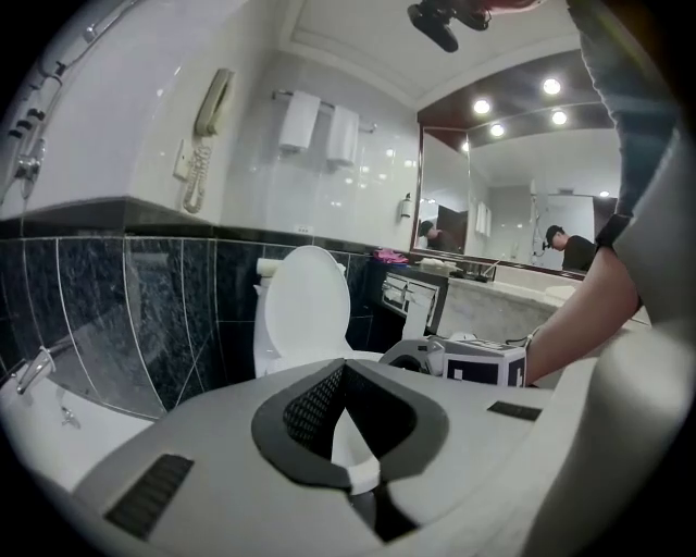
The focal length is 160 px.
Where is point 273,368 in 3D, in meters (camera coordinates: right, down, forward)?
(-0.261, 0.325, 0.512)

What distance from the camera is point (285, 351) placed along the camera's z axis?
1.909 ft

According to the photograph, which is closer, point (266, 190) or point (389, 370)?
point (389, 370)

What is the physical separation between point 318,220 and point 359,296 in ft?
1.72

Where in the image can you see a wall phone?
[212, 109]

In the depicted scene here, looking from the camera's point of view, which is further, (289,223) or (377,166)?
(377,166)

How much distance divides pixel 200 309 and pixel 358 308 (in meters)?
0.84

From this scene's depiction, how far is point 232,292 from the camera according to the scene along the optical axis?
706 mm

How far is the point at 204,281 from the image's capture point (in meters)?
0.53

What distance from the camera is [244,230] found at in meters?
0.68

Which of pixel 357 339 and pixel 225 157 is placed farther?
pixel 357 339

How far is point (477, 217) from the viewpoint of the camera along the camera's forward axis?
950mm

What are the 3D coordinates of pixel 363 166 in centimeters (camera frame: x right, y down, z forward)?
(10.0, -65.6, 86.9)

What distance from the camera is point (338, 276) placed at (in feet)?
2.31

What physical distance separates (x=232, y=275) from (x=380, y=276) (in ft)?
2.50

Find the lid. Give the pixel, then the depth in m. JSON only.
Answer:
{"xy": [305, 305], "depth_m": 0.645}

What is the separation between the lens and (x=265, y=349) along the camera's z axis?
0.60m

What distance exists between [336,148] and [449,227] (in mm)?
912

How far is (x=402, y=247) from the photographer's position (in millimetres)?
1115
